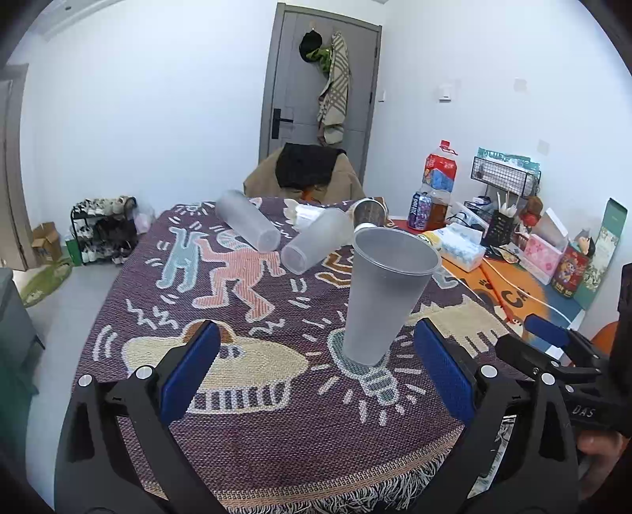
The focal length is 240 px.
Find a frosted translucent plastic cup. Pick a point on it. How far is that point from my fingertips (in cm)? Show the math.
Where the fingertips would meet: pixel (315, 316), depth ≈ 13.1 cm
Frosted translucent plastic cup: pixel (233, 207), depth ≈ 51.6 cm
Ahead = object depth - fingertip depth = 51.6 - 13.1 = 38.5 cm
Right of the fingertips ≈ -18.4 cm
Down from the fingertips ≈ -13.6 cm
Straight-line distance = √(ahead² + right² + down²) = √(38.5² + (-18.4)² + (-13.6)²) = 44.8 cm
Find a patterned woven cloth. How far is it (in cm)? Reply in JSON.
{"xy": [286, 425], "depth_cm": 19.2}
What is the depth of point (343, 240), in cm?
49.8
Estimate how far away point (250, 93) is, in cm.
144.4
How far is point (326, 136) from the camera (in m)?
1.65
